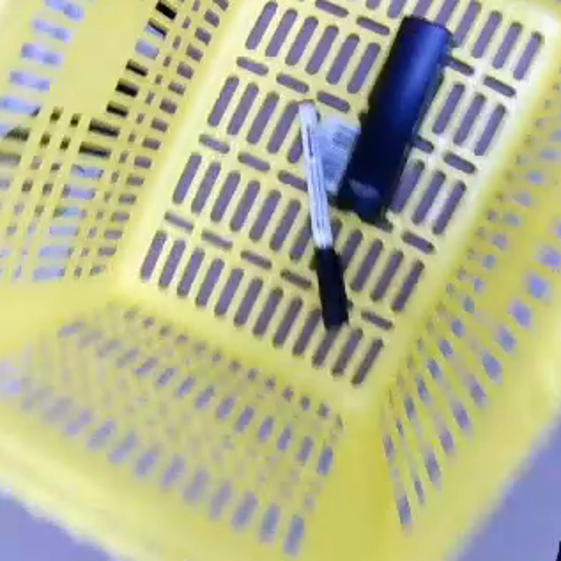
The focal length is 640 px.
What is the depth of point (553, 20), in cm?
32.4
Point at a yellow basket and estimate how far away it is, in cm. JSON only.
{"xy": [94, 314], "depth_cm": 35.6}
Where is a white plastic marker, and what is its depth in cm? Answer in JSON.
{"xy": [330, 275], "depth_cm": 36.5}
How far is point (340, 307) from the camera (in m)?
0.37
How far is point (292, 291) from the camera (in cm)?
38.7
